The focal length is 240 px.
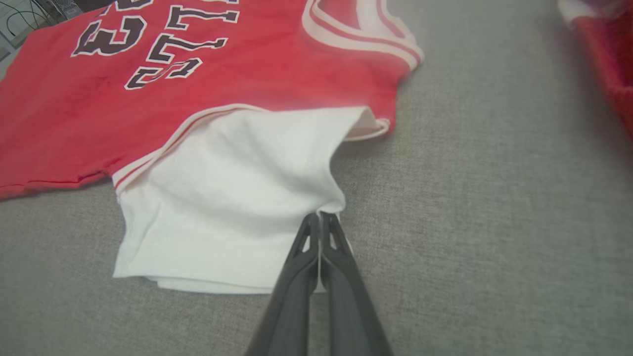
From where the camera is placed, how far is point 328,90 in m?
0.139

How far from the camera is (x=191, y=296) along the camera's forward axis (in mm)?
110

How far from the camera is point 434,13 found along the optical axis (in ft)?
0.547

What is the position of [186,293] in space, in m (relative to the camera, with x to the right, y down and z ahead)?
(-0.059, 0.054, 0.111)

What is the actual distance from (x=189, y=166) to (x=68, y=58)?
217mm

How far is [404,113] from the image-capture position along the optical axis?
0.429ft

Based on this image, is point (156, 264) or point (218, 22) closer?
point (156, 264)

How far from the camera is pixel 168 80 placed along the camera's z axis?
6.99 inches

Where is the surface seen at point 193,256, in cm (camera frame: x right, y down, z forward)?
(-5.6, 3.7, 11.2)

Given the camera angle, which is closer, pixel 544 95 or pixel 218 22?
pixel 544 95

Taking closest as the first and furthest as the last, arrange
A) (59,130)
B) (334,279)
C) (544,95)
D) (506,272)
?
(334,279), (506,272), (544,95), (59,130)

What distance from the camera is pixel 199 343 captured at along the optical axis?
0.104 metres

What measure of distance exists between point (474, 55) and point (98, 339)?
25.1cm

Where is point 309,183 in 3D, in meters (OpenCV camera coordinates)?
(-0.002, 0.003, 0.092)

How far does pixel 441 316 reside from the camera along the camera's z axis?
9.4cm

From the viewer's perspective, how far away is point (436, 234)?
0.345 feet

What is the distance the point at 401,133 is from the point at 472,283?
0.073 metres

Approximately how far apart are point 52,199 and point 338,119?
0.665 ft

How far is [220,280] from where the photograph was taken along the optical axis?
108 mm

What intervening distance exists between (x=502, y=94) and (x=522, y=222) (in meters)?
0.067

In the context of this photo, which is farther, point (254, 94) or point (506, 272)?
point (254, 94)

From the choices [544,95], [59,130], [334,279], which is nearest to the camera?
[334,279]

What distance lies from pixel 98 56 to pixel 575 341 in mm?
345
